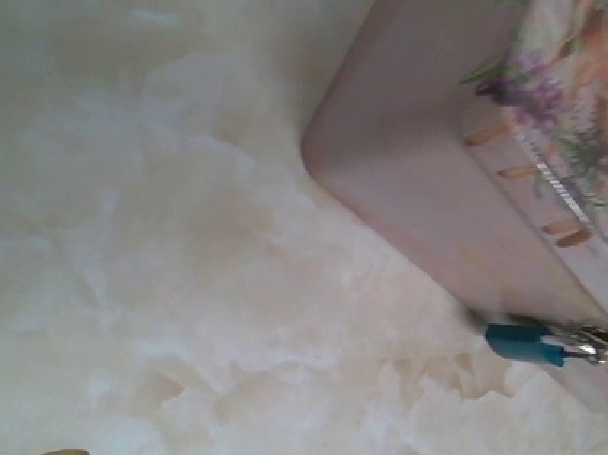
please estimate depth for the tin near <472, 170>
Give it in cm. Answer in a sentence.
In camera coordinates, the tin near <472, 170> has a depth of 14.7 centimeters.

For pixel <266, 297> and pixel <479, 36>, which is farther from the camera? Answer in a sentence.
Of pixel <266, 297> and pixel <479, 36>, the one sitting further away is pixel <266, 297>.

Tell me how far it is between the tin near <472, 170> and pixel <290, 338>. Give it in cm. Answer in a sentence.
Taking depth into account, the tin near <472, 170> and pixel <290, 338> are 8.5 centimeters apart.

